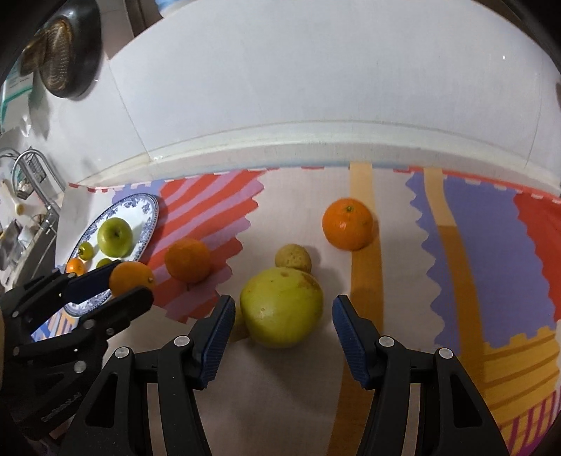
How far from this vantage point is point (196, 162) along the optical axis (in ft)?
0.881

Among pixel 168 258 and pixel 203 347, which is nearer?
pixel 203 347

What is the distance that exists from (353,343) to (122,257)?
0.263 m

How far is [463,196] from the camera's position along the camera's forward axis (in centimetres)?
17.4

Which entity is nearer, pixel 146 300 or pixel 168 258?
pixel 146 300

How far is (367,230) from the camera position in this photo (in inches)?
6.01

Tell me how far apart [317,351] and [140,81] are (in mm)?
362

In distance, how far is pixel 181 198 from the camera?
10.38 inches

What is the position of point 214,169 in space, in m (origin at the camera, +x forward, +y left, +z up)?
(0.272, 0.093, 0.097)

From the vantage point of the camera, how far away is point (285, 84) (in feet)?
0.594

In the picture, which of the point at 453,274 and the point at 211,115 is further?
the point at 211,115

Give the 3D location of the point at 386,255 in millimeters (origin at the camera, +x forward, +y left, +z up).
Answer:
(160, -83, -11)

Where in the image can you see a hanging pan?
(63, 56)

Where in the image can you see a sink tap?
[25, 165]

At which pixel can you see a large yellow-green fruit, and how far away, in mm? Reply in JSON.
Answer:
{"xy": [282, 312], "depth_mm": 103}

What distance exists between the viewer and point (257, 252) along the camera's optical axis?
0.185m

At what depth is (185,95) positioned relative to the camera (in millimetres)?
202

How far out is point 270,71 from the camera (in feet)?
0.563

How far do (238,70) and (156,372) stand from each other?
10.13 inches

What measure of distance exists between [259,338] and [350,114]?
0.222 m
